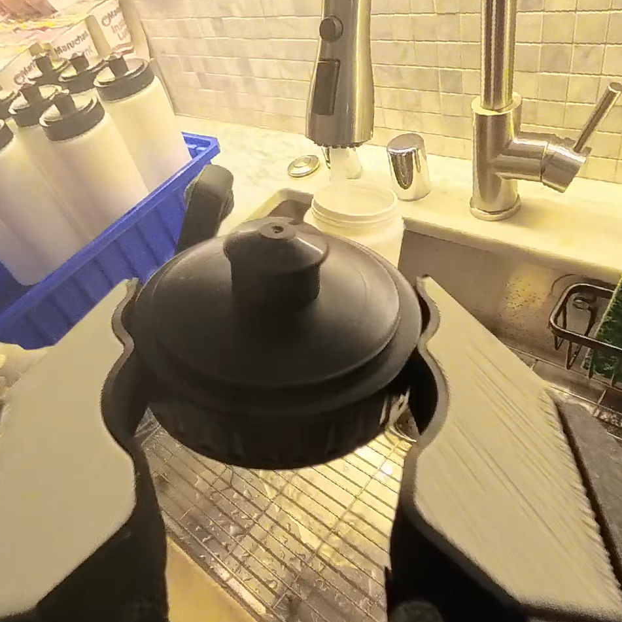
How far away from the viewer does the black cap at pixel <273, 337> sit? About 0.108 meters.
If I'm looking through this camera, how far away is the spot at <603, 570>? About 0.066 meters.
dist the spot at <292, 7> to the black cap at pixel <273, 337>? About 0.685 meters.
Tell me if the spot at <486, 191> is farther away than the spot at <293, 309>. (yes/no) Yes.
Check whether the spot at <114, 185> lies at a greater depth than the spot at <35, 611>. (yes/no) Yes.
I want to know how far the spot at <292, 7> is from the camera. About 0.675 meters.
I want to know how far the spot at <33, 213> is from the camera. About 0.601 meters.
